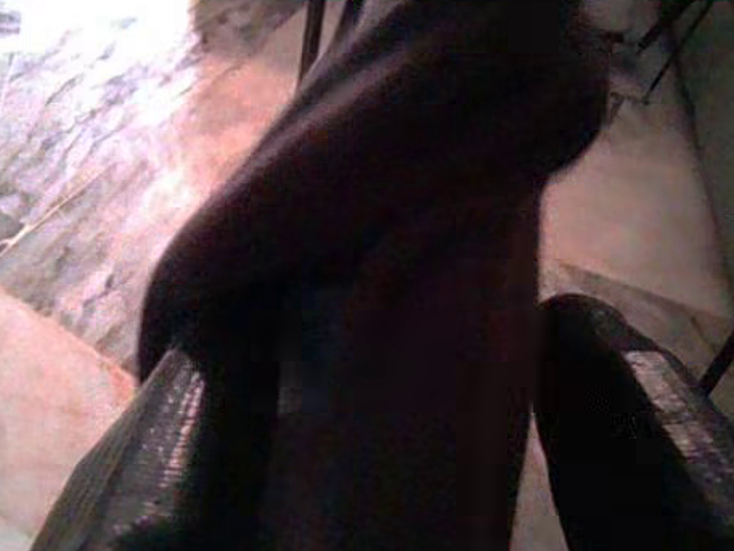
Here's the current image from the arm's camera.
Q1. Depth estimate for the dark cloth at x=402, y=219, please. Tell me briefly.
A1. Roughly 7 cm from the viewpoint.

Q2. which one closer to camera, the spot at pixel x=713, y=230 or the spot at pixel x=265, y=420? Answer in a sentence.
A2. It's the spot at pixel x=265, y=420.

Q3. How far is the spot at pixel x=204, y=219 located from the dark cloth at x=402, y=219? Answer in a sentence.
A3. They're about 2 cm apart.

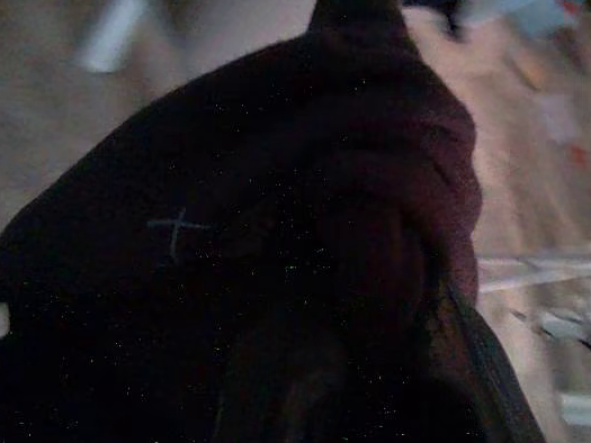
Q4. Depth estimate for the spot at pixel x=413, y=292, please. Tell me briefly.
A4. Roughly 6 cm from the viewpoint.

Q5. which one closer to camera, the spot at pixel x=71, y=72 or the spot at pixel x=426, y=300? Answer in a sentence.
A5. It's the spot at pixel x=426, y=300.

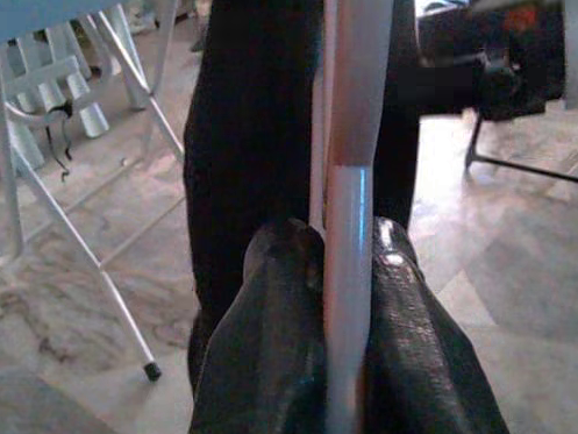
Q6. Depth estimate for the spot at pixel x=131, y=353, please. Tell me briefly.
A6. Roughly 97 cm from the viewpoint.

Q7. which one closer to camera, the spot at pixel x=173, y=341 or the spot at pixel x=507, y=254? Answer in a sentence.
A7. It's the spot at pixel x=173, y=341.

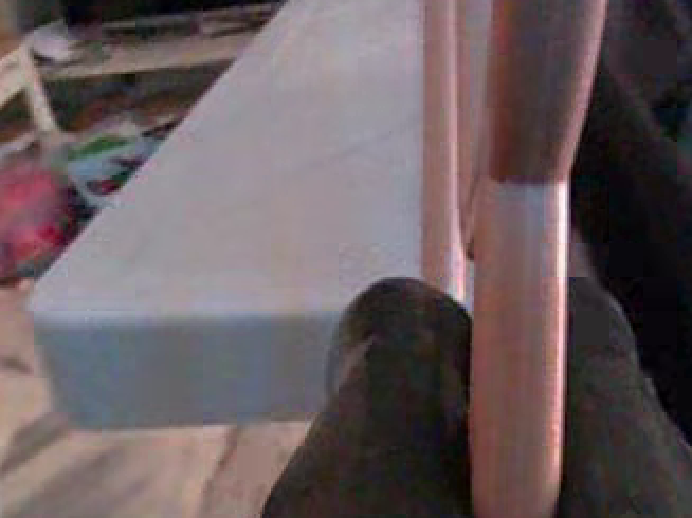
Q8. Depth estimate for the spot at pixel x=79, y=360, please. Tell me briefly.
A8. Roughly 26 cm from the viewpoint.

Q9. which one closer to camera, the spot at pixel x=123, y=396 or the spot at pixel x=629, y=440? Answer in a sentence.
A9. It's the spot at pixel x=629, y=440.

